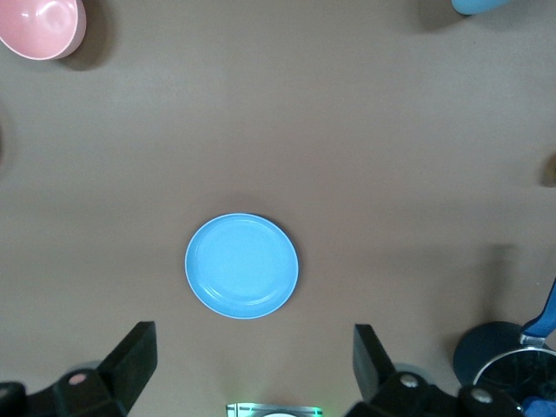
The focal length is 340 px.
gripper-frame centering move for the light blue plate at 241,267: 5cm to the left, 9cm down.
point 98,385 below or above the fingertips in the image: Below.
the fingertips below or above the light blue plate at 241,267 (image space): Below.
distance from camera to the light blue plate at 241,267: 61cm.
